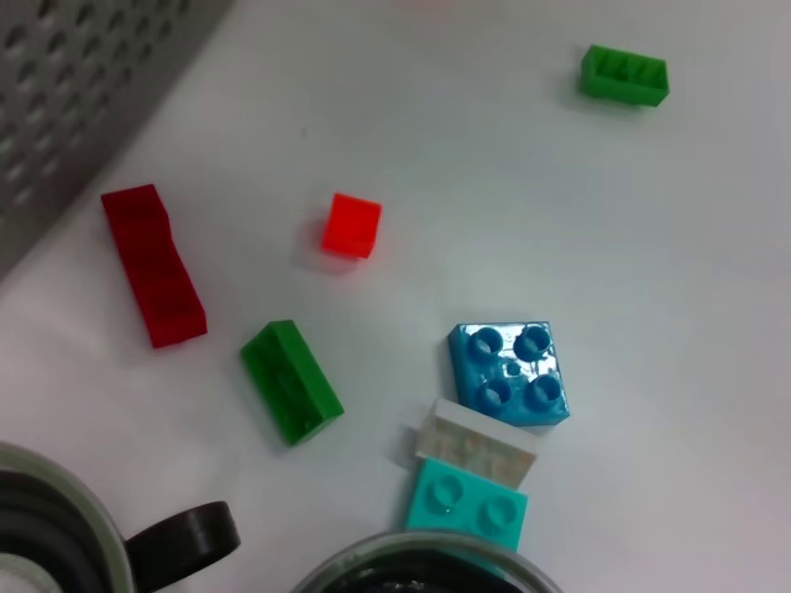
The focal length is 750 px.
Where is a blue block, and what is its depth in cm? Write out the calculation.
Position in the image: (507, 370)
Opposite edges: (454, 378), (559, 371)
Size in the image = √((559 − 454)² + (378 − 371)²) = 105 px
Real size ≈ 3.3 cm
Depth = focal length × real size ÷ size in the image = 750 × 3.3 ÷ 105 = 23.6 cm
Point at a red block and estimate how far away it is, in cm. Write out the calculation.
Position in the image: (166, 295)
Opposite edges: (127, 274), (177, 255)
Size in the image = √((177 − 127)² + (274 − 255)²) = 53 px
Real size ≈ 1.5 cm
Depth = focal length × real size ÷ size in the image = 750 × 1.5 ÷ 53 = 21.2 cm
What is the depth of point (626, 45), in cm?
31.2
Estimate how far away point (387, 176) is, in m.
0.26
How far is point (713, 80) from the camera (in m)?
0.32
